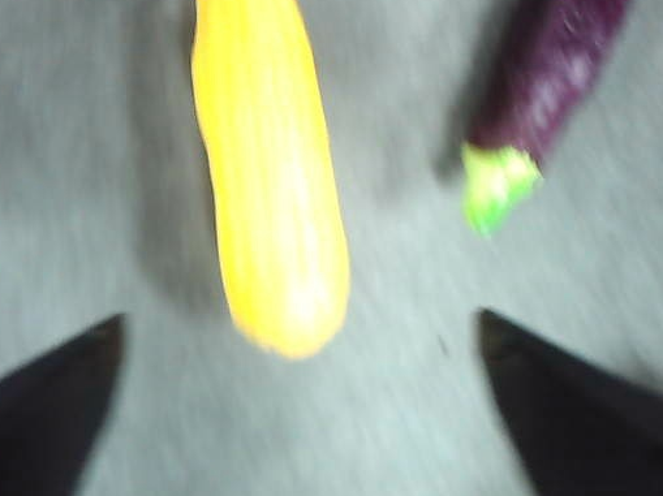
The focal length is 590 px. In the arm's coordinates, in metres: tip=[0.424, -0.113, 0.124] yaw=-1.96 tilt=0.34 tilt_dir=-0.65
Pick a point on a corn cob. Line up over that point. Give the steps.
Corn cob: at (268, 229)
Where the gripper would land: (287, 290)
Gap right in the image ~ -0.006 m
Gap up in the image ~ 0.020 m
Image right, in the arm's axes = (cos(yaw), sin(yaw)) = (cos(-1.96), sin(-1.96)) = (-0.379, -0.925)
Image up, in the arm's axes = (-sin(yaw), cos(yaw)) = (0.925, -0.379)
Move = gap right * image right + gap up * image up = -0.006 * (-0.379, -0.925) + 0.020 * (0.925, -0.379) = (0.021, -0.002) m
Goal = tip + move = (0.424, -0.113) + (0.021, -0.002) = (0.445, -0.115) m
Length of the move = sqrt(0.021**2 + (-0.002)**2) = 0.021 m
Lined up already (within 0.02 m)? 0.021 >= 0.02, so no
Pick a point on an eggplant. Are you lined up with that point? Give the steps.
Eggplant: at (573, 34)
Where the gripper would land: (287, 290)
Gap right in the image ~ 0.104 m
Gap up in the image ~ 0.087 m
Image right, in the arm's axes = (cos(yaw), sin(yaw)) = (cos(-1.96), sin(-1.96)) = (-0.379, -0.925)
Image up, in the arm's axes = (-sin(yaw), cos(yaw)) = (0.925, -0.379)
Move = gap right * image right + gap up * image up = 0.104 * (-0.379, -0.925) + 0.087 * (0.925, -0.379) = (0.041, -0.129) m
Goal = tip + move = (0.424, -0.113) + (0.041, -0.129) = (0.465, -0.242) m
Length of the move = sqrt(0.041**2 + (-0.129)**2) = 0.135 m
Lined up (within 0.02 m)? 0.135 >= 0.02, so no
